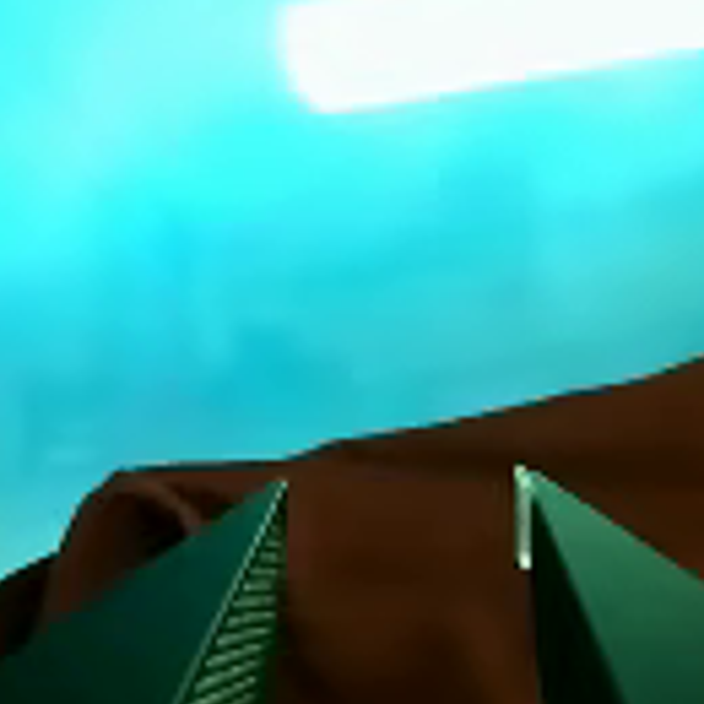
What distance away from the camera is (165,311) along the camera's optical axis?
11.91 inches

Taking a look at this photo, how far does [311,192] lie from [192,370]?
1.97 inches

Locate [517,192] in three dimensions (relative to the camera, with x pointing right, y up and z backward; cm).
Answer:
(4.0, 3.9, -31.2)

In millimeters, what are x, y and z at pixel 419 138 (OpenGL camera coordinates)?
(16, 51, -307)

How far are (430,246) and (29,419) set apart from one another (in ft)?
0.332

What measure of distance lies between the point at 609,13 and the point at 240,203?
0.100 m

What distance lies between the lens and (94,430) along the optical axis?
0.993ft

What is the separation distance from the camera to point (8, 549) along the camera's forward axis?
0.302 m

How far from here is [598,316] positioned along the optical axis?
31.7 centimetres

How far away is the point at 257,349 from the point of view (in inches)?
12.06

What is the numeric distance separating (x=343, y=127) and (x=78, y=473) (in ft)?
0.332

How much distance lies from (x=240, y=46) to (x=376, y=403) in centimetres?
8.9

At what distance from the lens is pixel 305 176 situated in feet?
0.998

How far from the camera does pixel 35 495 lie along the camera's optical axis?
0.302 meters

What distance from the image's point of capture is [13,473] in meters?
0.301

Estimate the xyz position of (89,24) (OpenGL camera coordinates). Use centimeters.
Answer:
(-5.9, 7.4, -29.5)

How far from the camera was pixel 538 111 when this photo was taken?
311 millimetres
